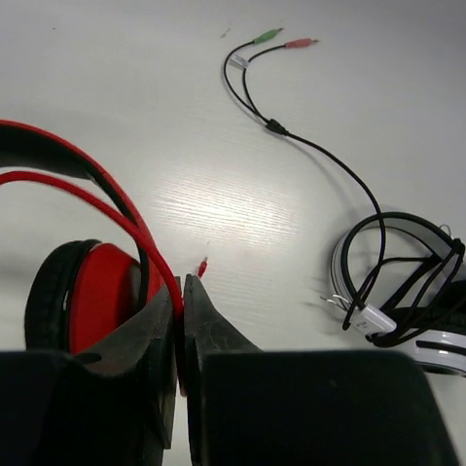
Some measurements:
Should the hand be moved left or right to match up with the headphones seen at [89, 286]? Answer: Left.
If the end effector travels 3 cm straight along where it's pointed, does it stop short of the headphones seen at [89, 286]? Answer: No.
